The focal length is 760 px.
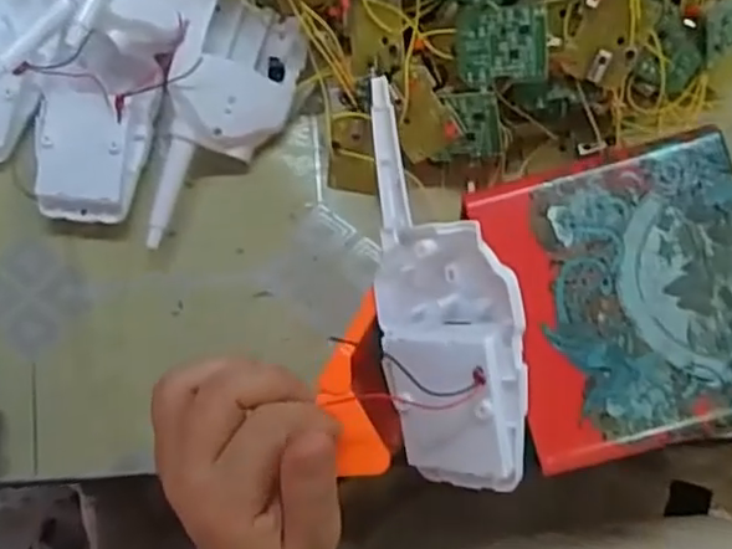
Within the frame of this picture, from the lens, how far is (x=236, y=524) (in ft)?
0.929

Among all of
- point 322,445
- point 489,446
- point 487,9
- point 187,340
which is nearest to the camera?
point 322,445

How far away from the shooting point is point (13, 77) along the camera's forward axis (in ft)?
1.347

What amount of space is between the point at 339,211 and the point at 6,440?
0.727ft

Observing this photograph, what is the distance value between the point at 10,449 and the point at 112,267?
114 mm

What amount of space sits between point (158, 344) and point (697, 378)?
27.1 cm

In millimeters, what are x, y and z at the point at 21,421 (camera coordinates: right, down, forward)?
(-189, 81, 415)

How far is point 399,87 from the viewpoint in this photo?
0.362m

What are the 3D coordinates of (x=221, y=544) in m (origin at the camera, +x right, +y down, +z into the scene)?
(-0.055, 0.103, 0.288)

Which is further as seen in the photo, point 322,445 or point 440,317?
point 440,317

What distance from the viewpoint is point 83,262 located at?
16.52 inches

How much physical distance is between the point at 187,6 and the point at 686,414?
302mm

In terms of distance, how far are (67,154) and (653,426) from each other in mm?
315

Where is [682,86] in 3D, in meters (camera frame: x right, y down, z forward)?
(0.160, -0.095, 0.380)

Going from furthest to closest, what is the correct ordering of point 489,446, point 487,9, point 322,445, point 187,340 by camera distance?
point 187,340 > point 487,9 > point 489,446 > point 322,445

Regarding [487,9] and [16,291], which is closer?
[487,9]

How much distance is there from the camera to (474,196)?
31.7 centimetres

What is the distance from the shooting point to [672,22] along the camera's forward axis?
0.360 meters

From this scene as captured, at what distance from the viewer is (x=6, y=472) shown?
414 mm

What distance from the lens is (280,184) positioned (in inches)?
16.25

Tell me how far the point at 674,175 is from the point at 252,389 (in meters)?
0.188

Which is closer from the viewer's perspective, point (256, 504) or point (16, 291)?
point (256, 504)

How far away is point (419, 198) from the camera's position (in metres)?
0.399
